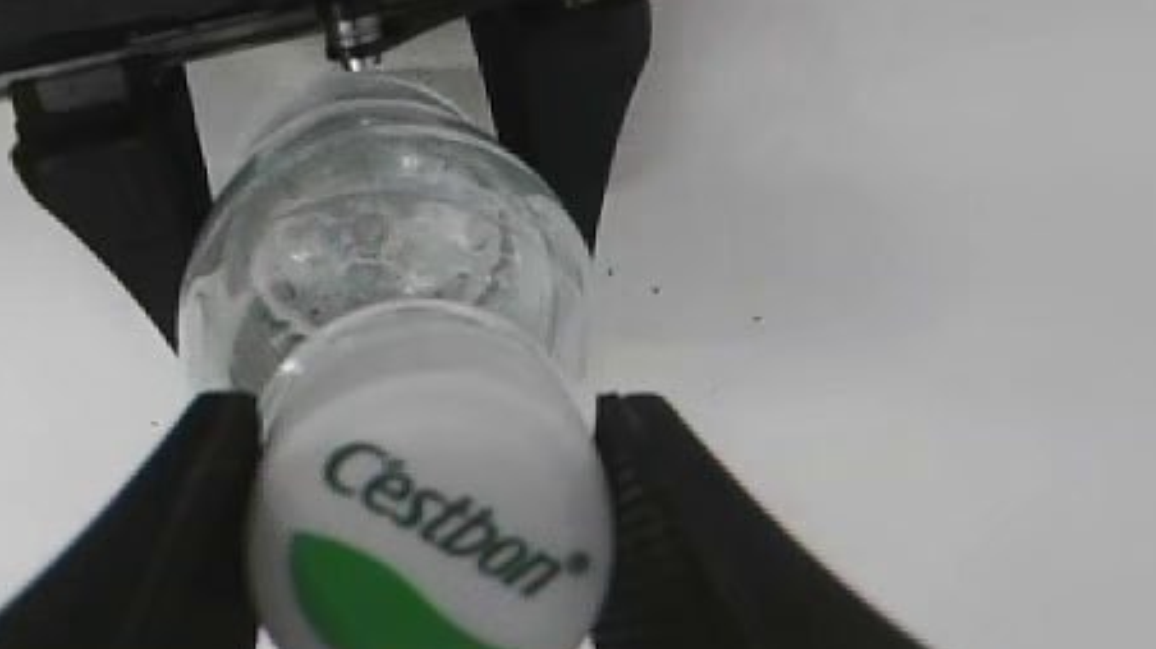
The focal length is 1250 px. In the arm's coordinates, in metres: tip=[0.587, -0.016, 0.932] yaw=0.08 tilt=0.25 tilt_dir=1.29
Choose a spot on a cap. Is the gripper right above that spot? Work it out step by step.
Cap: pixel (428, 537)
Where the gripper would land: (432, 492)
Offset right in the picture: about -0.002 m
Offset up in the picture: about 0.003 m
Picture right, in the arm's axes = (cos(yaw), sin(yaw)) = (cos(0.08), sin(0.08)) = (0.997, 0.080)
Picture up, in the arm's axes = (-sin(yaw), cos(yaw)) = (-0.080, 0.997)
Move = offset right * picture right + offset up * picture up = -0.002 * (0.997, 0.080) + 0.003 * (-0.080, 0.997) = (-0.002, 0.003) m
Goal = tip + move = (0.587, -0.016) + (-0.002, 0.003) = (0.585, -0.013) m
Length of the move = sqrt((-0.002)^2 + 0.003^2) = 0.004 m
Lined up (within 0.02 m)? 0.004 < 0.02, so yes
